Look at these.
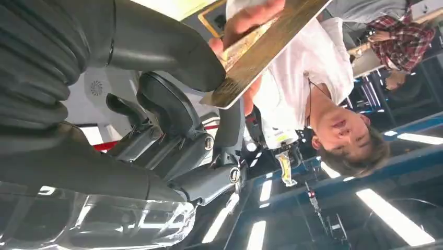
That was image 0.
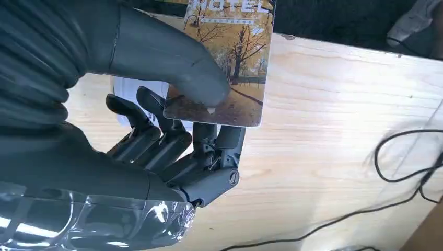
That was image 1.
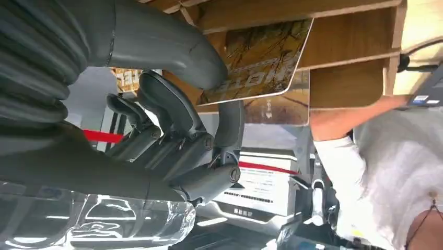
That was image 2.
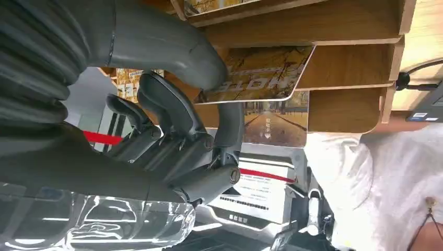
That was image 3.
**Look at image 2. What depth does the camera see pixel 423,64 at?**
Approximately 33 cm.

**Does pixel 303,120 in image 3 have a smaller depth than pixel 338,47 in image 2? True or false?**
False.

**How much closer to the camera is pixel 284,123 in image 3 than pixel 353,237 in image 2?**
152 cm.

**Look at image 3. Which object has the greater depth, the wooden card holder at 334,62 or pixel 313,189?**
Pixel 313,189.

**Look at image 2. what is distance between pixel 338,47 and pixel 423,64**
Approximately 31 cm.

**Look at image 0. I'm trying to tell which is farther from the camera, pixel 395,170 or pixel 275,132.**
Pixel 395,170.

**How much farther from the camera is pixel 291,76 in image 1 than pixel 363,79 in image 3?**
12 cm.

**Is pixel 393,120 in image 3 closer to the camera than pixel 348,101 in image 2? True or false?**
False.

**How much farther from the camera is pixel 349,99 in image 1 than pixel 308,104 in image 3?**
13 cm.

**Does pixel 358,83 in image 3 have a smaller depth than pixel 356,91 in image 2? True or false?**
True.

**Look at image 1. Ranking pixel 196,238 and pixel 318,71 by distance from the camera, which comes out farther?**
Pixel 196,238.

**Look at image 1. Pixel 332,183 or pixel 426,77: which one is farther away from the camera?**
Pixel 332,183.

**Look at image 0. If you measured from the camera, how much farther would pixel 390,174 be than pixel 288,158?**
Approximately 143 cm.

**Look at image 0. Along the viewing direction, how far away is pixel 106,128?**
Approximately 366 cm.

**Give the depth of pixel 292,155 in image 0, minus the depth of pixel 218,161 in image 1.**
203 cm.

